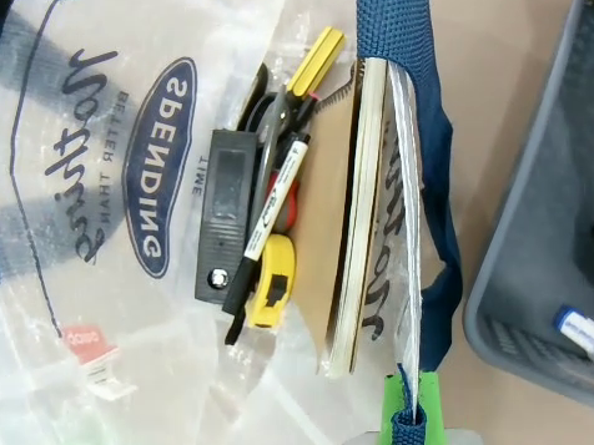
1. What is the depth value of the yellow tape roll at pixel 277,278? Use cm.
29.3 cm
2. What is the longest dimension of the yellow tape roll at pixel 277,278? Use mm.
64 mm
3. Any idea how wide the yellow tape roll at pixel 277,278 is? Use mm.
21 mm
